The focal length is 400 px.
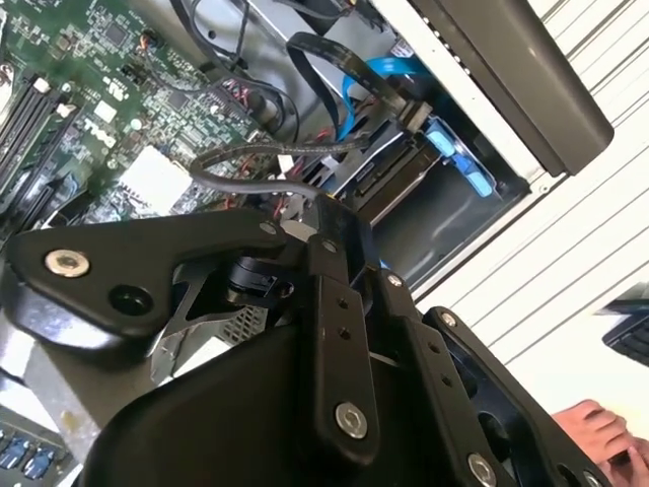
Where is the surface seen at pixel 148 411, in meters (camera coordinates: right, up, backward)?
(-0.026, -0.026, -0.060)

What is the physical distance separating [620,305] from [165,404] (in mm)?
602

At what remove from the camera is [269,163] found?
0.319 m

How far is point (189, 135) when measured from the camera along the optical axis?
0.327 m

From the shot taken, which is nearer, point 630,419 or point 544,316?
point 544,316

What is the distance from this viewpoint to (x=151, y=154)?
0.329m

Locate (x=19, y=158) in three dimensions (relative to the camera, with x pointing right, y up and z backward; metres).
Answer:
(-0.237, 0.065, -0.310)

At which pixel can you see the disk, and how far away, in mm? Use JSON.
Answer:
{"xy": [401, 183], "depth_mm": 216}

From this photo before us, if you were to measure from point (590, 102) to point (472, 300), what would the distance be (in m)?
0.279

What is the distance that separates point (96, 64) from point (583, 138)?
1.076 feet

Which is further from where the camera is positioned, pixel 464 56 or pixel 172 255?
pixel 464 56

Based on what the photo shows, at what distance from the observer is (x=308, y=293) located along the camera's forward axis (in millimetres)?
97

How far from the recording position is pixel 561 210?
38.7 cm

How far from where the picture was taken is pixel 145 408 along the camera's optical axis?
0.060 meters

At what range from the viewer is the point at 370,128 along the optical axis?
0.235 metres

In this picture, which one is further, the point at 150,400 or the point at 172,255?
the point at 172,255

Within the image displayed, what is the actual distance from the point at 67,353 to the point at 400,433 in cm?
6.2

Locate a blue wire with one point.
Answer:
[350,113]

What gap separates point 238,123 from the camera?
0.324 metres
